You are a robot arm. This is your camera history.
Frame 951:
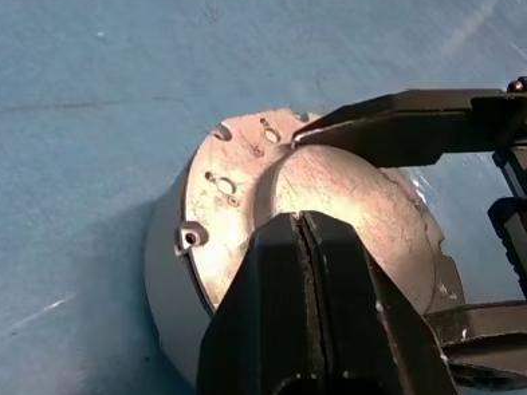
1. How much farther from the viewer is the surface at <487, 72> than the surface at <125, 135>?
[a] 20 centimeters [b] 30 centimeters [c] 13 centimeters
a
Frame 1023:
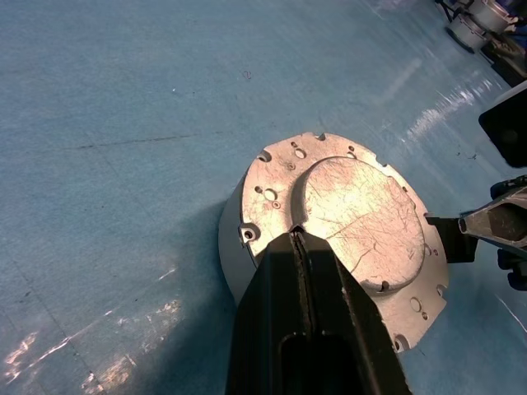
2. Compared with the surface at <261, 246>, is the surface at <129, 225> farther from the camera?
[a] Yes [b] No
a
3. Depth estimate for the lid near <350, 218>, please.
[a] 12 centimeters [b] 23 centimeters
a
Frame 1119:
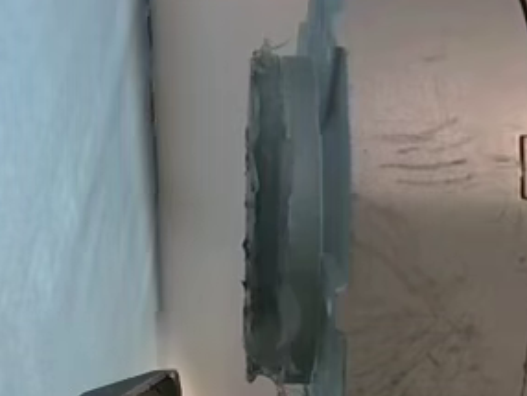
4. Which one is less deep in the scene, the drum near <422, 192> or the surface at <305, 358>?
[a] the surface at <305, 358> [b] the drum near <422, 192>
b
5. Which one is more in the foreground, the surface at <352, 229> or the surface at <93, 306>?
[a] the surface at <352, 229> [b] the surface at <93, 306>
a
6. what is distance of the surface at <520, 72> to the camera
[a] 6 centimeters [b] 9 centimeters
b
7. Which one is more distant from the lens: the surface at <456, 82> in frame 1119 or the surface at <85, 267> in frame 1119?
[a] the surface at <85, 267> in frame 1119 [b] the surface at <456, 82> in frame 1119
a
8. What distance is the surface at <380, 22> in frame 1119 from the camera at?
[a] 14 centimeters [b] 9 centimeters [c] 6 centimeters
b
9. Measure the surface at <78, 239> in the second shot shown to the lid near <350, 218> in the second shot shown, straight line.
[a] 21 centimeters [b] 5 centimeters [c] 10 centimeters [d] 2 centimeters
c
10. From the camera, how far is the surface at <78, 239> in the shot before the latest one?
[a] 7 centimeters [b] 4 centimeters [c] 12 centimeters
c
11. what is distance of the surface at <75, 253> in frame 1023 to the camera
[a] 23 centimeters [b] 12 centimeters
b
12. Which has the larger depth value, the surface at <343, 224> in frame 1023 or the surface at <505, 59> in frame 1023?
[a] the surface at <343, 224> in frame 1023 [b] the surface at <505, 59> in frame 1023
b
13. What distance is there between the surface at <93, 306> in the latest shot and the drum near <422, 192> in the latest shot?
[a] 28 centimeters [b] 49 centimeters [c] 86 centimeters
b
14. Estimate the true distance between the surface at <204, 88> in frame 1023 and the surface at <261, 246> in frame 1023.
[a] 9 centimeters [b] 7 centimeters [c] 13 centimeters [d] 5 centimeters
c
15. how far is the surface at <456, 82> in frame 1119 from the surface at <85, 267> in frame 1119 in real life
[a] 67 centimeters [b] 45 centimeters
b
